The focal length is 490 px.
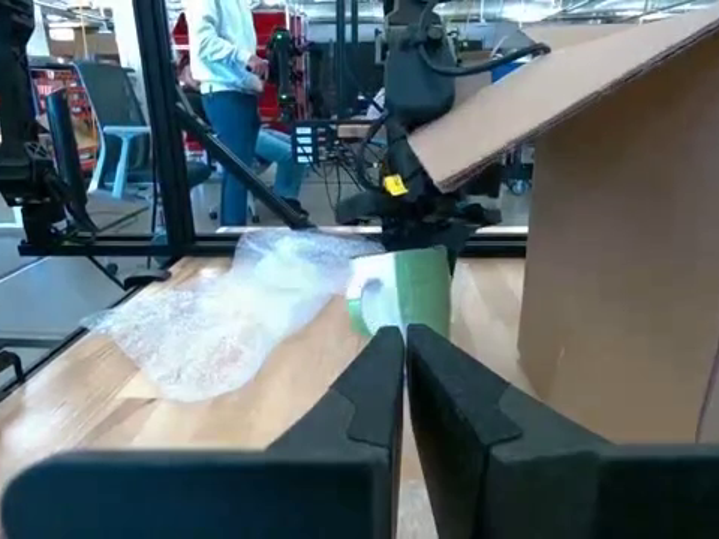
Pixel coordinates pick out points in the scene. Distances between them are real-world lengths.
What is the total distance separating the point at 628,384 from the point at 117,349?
0.457 m

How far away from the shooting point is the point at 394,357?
88 mm

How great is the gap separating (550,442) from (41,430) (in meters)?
0.430

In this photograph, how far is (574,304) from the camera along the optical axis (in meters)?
0.328

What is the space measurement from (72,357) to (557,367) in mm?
449

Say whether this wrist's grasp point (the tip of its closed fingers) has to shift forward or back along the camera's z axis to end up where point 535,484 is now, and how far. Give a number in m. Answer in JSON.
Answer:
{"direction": "back", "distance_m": 0.062}

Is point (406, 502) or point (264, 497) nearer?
point (264, 497)

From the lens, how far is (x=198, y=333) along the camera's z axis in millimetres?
529

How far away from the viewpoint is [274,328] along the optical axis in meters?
0.534

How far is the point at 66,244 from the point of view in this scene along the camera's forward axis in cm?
79.9

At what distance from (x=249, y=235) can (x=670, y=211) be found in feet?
2.059

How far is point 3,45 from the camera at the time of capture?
672mm

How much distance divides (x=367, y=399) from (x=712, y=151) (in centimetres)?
19.9

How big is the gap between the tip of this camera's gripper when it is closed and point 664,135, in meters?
0.189

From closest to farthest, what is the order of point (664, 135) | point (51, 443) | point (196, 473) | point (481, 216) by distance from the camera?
point (196, 473) → point (664, 135) → point (51, 443) → point (481, 216)

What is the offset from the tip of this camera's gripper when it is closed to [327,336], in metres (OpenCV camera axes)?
(-0.045, 0.051, 0.410)

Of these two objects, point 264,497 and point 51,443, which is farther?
point 51,443

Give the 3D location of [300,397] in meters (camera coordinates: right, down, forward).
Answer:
(-0.050, 0.108, 0.413)

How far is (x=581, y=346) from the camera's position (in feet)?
1.053

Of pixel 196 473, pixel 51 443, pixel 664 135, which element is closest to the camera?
pixel 196 473

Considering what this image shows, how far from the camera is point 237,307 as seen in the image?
1.915 feet

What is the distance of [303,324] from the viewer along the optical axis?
0.551 m

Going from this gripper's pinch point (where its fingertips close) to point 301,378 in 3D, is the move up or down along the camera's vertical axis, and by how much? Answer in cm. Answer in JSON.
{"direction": "down", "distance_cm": 7.9}

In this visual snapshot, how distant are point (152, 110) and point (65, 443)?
0.551 meters

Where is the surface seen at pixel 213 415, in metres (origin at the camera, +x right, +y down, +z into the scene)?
(-0.117, 0.117, 0.392)

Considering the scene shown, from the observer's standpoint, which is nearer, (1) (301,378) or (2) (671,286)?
(2) (671,286)

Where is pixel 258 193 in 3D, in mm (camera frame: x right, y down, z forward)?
(-164, -123, 796)
